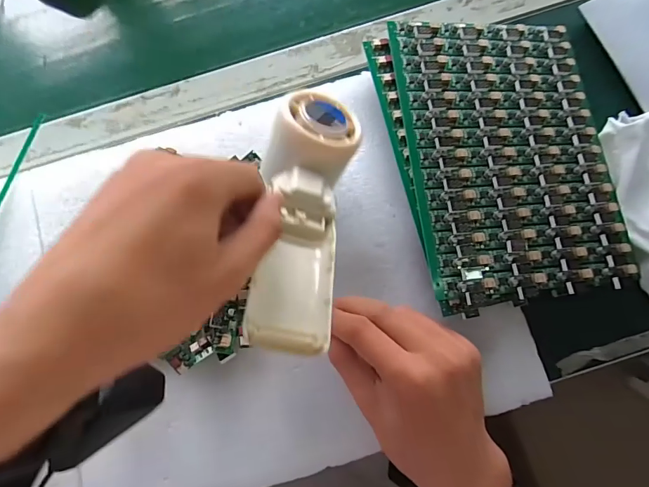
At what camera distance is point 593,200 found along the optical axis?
302 mm

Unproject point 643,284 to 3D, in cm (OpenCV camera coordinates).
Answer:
(24.6, 3.1, 31.3)

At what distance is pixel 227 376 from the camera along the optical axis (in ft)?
0.942

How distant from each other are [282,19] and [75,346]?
34.9 centimetres

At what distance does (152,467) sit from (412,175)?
0.277 metres

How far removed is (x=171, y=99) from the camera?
1.194 feet

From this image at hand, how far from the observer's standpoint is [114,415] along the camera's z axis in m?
0.197

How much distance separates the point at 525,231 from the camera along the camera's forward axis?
0.285m

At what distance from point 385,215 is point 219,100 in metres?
0.186

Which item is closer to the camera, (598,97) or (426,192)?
(426,192)

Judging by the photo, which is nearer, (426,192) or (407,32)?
(426,192)

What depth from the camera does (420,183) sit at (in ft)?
0.943

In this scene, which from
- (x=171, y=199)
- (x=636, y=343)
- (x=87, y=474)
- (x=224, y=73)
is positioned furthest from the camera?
(x=224, y=73)

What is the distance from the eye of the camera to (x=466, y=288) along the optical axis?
270 millimetres

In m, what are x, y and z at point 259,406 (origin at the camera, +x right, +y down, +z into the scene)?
(-0.046, 0.114, 0.287)

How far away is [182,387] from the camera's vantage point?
11.22 inches

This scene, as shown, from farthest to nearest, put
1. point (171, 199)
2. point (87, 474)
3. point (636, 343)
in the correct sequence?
1. point (636, 343)
2. point (87, 474)
3. point (171, 199)

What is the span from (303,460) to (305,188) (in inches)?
7.41

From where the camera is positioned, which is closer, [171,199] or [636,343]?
[171,199]

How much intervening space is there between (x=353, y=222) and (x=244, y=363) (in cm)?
12.9

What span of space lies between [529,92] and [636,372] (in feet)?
1.128

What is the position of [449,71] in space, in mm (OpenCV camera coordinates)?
(98, -135, 314)

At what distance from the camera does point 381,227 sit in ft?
1.006
